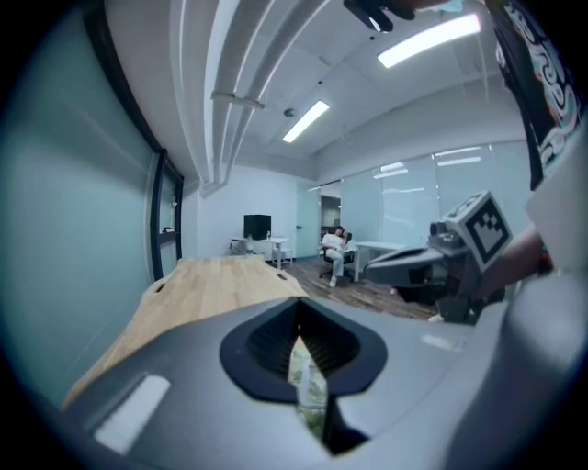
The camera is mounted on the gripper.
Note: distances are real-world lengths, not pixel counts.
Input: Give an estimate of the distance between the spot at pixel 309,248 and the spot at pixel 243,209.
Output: It's about 7.5 feet.
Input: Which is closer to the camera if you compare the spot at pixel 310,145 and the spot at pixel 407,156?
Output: The spot at pixel 407,156 is closer.
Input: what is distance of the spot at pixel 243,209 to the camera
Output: It's about 10.8 feet away.
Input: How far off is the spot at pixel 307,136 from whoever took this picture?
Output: Around 10.9 feet.
